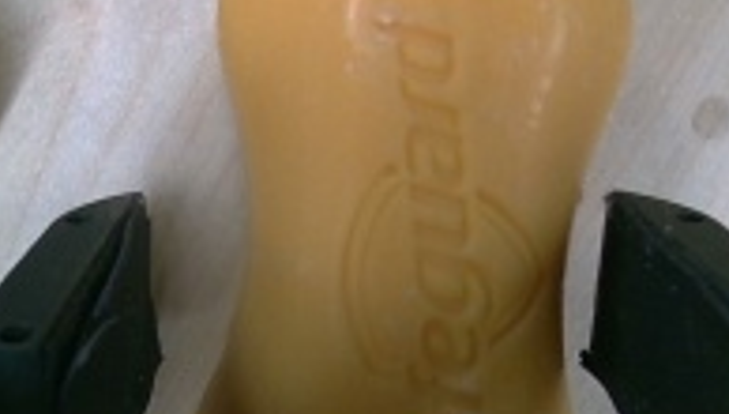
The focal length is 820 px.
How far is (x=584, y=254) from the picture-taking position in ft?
0.365

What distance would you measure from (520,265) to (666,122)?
60 millimetres

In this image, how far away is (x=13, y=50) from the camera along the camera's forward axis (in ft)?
0.359

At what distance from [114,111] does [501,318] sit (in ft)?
0.208

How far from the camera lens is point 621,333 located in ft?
0.295

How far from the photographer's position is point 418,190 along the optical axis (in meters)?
0.076

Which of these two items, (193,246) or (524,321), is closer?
(524,321)

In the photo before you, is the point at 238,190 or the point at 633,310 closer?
the point at 633,310

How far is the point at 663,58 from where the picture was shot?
127 mm

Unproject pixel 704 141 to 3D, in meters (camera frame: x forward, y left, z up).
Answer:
(0.129, -0.052, 0.010)

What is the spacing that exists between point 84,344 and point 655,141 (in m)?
0.092

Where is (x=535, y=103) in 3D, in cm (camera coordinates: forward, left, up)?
(7.8, -1.6, 1.0)

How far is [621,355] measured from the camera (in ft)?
0.295

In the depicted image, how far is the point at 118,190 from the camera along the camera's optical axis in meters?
0.113

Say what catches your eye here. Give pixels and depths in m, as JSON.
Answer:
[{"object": "soap", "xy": [411, 257], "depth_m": 0.077}]

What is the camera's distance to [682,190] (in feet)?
0.422

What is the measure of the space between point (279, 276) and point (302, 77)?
19 millimetres
